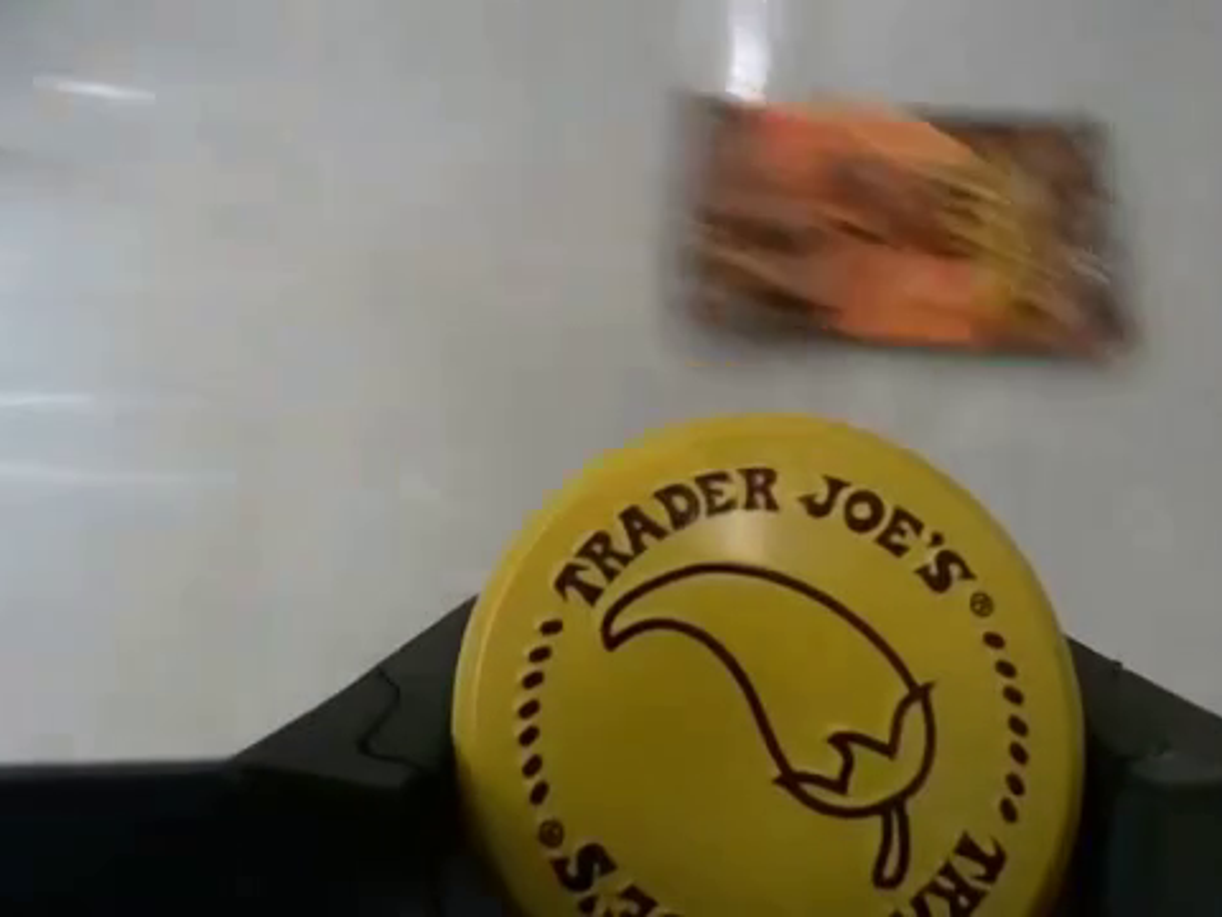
Would tapping the orange packet at column 899, row 225 from the right move it closer to the middle of the image?
Options: yes | no
Answer: yes
Sliding a ruler held flat across the picture from its bottom edge upward, which of the orange packet at column 899, row 225 or the yellow-lidded jar does the ruler reach first?
Options: the yellow-lidded jar | the orange packet
Answer: the yellow-lidded jar
